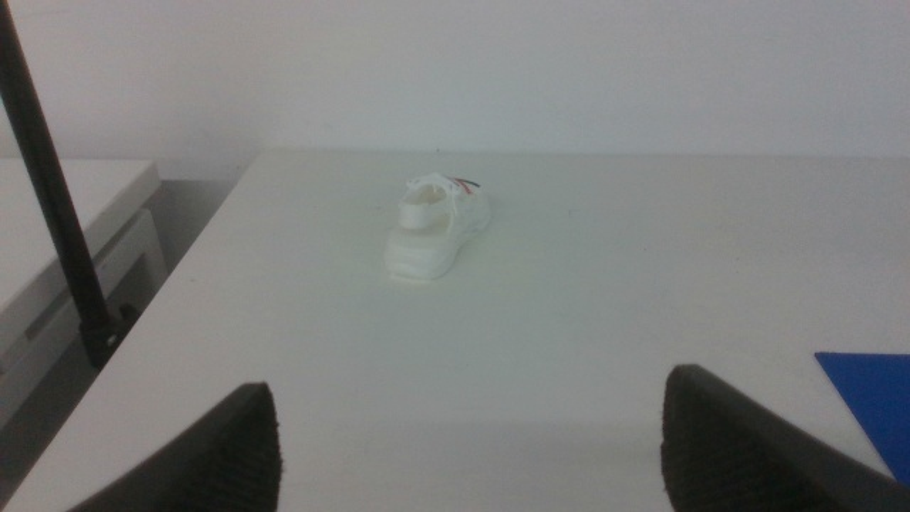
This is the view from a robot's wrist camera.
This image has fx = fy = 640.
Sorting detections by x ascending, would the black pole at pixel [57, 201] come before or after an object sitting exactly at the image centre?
before
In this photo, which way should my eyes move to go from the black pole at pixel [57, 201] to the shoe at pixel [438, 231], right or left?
right
